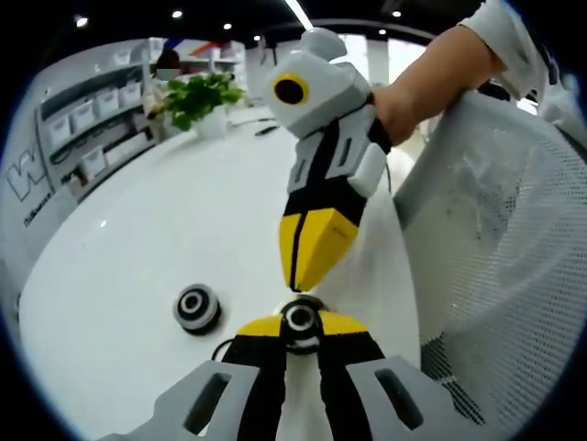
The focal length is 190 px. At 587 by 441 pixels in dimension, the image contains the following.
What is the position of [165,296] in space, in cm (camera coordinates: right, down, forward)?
(-13.6, 7.3, 15.6)

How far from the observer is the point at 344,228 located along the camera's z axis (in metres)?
0.108

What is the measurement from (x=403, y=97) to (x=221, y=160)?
41.8 cm

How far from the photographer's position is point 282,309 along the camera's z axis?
129 mm

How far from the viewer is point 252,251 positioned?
0.199 m

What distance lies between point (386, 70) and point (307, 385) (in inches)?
218.84

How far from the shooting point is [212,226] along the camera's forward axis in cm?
23.7

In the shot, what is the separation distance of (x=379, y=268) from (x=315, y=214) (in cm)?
9.9

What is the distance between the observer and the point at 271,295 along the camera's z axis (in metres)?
0.158

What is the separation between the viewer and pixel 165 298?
0.155 m

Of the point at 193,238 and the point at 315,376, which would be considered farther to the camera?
the point at 193,238

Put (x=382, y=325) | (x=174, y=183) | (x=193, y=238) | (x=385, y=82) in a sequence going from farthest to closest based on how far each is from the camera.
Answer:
(x=385, y=82) → (x=174, y=183) → (x=193, y=238) → (x=382, y=325)

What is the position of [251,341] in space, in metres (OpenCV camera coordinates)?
(-0.020, 0.051, 0.073)

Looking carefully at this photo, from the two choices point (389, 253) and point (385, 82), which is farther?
point (385, 82)

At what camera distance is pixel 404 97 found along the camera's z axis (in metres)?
0.139

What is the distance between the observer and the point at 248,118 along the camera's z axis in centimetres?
93.5

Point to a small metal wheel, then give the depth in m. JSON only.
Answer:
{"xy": [302, 318], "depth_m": 0.122}

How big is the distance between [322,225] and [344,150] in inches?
1.93
